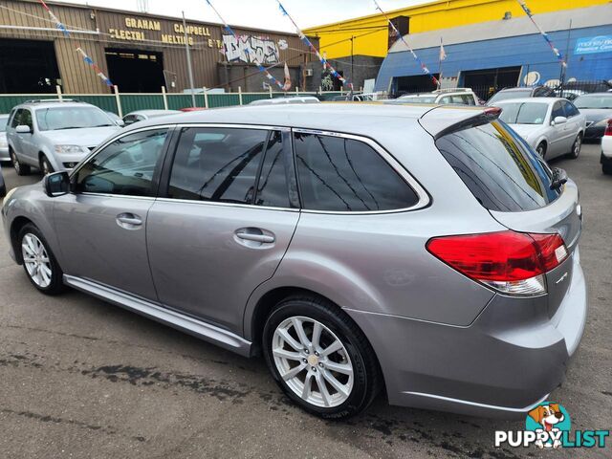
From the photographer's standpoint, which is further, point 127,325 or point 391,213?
point 127,325

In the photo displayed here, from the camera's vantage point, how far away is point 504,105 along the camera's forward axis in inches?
380

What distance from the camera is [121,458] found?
2262mm

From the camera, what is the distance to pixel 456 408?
2.05 metres

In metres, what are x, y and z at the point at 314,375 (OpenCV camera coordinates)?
(0.05, 0.83, 2.45)

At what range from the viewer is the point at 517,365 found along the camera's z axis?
6.16 feet

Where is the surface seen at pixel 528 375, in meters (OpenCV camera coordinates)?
(0.97, 0.64, 1.89)

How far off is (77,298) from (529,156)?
13.2 feet

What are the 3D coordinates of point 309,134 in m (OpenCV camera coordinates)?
(0.02, -0.53, 2.41)

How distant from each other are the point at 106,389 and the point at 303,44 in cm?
3570

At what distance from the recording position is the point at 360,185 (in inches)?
87.0

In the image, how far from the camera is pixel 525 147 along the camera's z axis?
2723 mm

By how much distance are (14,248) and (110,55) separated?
2892cm

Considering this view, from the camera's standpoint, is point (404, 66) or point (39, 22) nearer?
point (39, 22)

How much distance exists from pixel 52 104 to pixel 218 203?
9563mm

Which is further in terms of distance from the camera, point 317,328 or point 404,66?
point 404,66

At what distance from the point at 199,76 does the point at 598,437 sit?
1176 inches

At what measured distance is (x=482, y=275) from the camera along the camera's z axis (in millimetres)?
1858

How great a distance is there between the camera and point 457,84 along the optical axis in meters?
30.3

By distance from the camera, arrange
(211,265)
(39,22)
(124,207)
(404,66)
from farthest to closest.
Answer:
(404,66), (39,22), (124,207), (211,265)

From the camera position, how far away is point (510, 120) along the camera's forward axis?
9.27 m

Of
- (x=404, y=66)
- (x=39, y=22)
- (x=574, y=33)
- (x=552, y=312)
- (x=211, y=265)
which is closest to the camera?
(x=552, y=312)

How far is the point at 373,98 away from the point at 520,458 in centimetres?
2268
